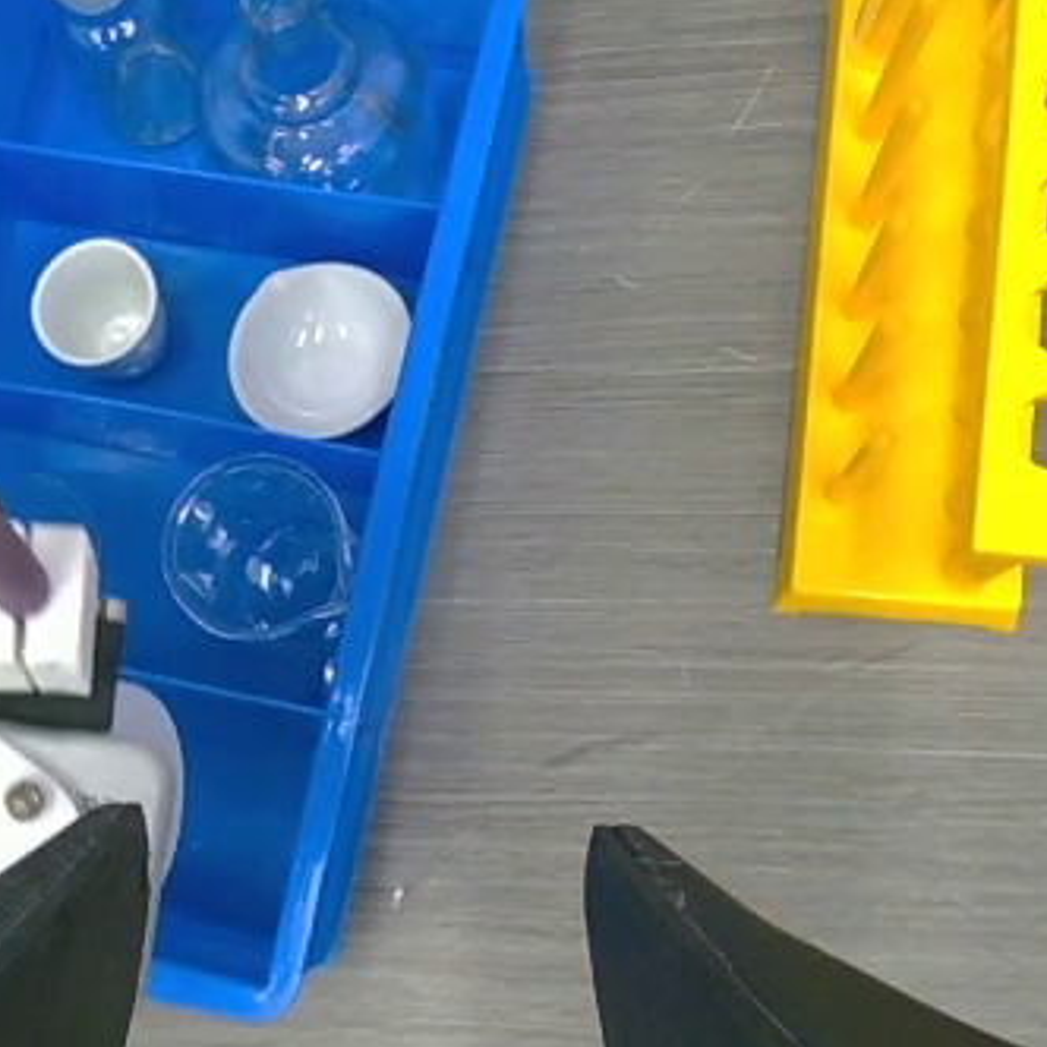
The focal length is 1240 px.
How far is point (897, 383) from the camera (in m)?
0.409
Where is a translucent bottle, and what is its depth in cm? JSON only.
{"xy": [310, 86], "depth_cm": 39.1}
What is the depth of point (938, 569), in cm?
40.1
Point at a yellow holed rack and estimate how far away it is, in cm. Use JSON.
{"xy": [1020, 462], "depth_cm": 32.7}
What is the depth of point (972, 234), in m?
0.410
